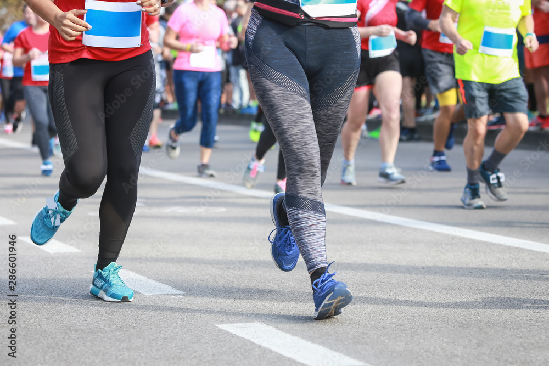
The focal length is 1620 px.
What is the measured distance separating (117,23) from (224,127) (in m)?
26.4

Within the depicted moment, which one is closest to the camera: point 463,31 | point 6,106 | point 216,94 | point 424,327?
point 424,327

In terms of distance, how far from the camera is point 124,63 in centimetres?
731

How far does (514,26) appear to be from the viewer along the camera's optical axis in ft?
42.2

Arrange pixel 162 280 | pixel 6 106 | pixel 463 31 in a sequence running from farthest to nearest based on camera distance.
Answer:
pixel 6 106 → pixel 463 31 → pixel 162 280

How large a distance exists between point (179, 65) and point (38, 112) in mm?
1917

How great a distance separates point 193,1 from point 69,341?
41.2 feet

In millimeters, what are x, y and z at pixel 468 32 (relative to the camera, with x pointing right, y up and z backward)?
(1569, 1221, -13109)

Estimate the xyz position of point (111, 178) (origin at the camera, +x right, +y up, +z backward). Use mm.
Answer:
(-747, 23, -7445)

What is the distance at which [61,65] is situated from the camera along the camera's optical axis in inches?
284

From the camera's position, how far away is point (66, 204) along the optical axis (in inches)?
298

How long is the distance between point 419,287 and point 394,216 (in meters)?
4.85

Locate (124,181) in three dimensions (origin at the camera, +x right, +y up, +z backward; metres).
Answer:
(-0.69, 0.01, -7.45)

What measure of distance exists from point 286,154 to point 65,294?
4.85 feet

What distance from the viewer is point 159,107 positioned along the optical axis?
24.3 metres

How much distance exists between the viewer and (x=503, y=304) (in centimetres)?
719

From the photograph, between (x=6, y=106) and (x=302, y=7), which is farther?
(x=6, y=106)

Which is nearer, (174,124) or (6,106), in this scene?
(174,124)

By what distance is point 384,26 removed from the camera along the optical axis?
1502 centimetres

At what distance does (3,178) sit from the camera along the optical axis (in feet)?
61.5

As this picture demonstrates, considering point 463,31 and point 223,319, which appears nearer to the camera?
point 223,319

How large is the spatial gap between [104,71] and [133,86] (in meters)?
0.18

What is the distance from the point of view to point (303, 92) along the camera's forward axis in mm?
6934
